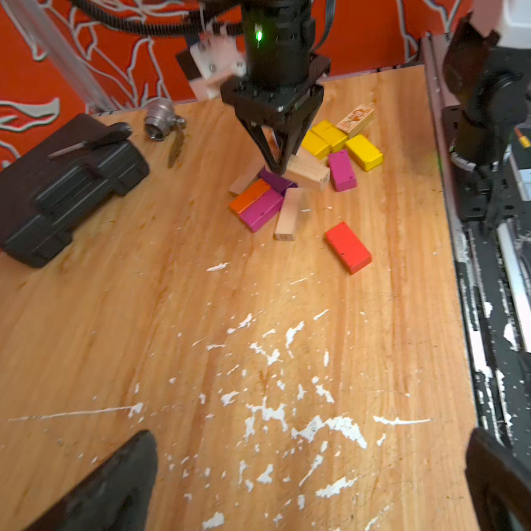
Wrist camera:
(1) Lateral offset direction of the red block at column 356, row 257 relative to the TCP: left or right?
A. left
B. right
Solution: B
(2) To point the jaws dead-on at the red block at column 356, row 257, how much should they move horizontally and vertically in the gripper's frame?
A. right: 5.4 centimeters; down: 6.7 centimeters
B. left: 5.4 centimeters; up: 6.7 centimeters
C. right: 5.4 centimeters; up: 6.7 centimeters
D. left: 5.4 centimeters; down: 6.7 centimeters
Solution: A
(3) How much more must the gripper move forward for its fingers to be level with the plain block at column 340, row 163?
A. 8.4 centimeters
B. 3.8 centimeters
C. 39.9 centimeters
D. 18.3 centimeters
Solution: C
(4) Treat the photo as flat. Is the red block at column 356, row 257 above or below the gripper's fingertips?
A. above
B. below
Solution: A
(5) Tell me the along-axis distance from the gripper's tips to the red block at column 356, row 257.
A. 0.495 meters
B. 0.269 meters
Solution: B
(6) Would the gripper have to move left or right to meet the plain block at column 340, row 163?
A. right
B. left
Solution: A
